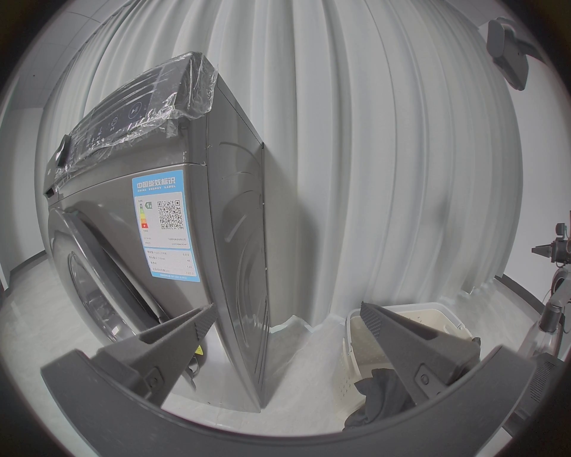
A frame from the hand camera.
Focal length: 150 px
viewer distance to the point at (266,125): 44.7 cm
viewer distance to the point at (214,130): 14.1 cm
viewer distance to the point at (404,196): 54.0 cm
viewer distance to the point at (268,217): 53.2 cm
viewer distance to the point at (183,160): 11.0 cm
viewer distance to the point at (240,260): 25.6 cm
